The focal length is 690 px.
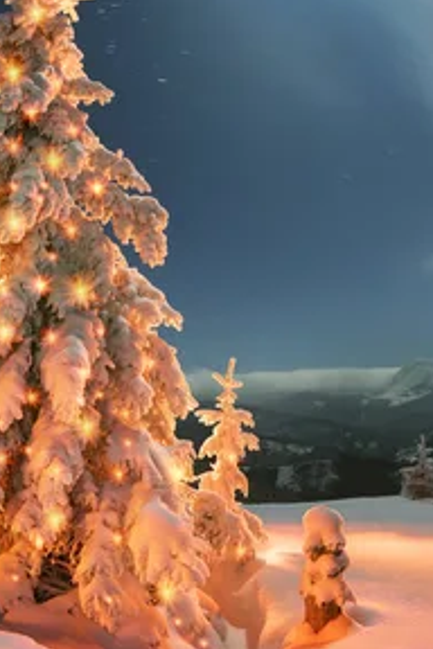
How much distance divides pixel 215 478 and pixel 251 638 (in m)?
8.67

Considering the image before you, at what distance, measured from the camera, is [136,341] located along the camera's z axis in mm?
11120

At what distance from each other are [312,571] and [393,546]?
7.78 meters

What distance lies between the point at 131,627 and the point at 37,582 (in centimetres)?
167

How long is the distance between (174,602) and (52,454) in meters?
2.82

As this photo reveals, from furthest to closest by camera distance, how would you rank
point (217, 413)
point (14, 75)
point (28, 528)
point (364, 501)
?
1. point (364, 501)
2. point (217, 413)
3. point (14, 75)
4. point (28, 528)

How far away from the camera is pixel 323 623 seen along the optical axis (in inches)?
400

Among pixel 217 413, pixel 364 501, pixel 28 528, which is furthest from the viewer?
pixel 364 501

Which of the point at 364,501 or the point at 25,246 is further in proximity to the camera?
the point at 364,501

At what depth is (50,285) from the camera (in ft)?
35.5

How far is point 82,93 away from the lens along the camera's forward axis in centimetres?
1163

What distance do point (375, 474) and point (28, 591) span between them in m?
75.5

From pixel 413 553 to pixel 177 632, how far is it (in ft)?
26.8

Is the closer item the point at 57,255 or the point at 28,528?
the point at 28,528

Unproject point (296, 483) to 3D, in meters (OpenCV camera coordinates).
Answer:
(8.05, 16.37, 70.65)

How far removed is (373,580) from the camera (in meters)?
13.4

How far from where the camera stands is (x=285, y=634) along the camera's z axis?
11.5m

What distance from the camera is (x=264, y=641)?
11732mm

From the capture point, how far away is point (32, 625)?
9.29 m

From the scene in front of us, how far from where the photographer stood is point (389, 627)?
9924 mm

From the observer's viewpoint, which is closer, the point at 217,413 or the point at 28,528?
the point at 28,528

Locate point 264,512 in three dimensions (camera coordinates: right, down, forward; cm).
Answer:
(185, 741, 2683)

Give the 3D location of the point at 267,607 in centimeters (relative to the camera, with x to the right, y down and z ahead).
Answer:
(96, 546, 1306)
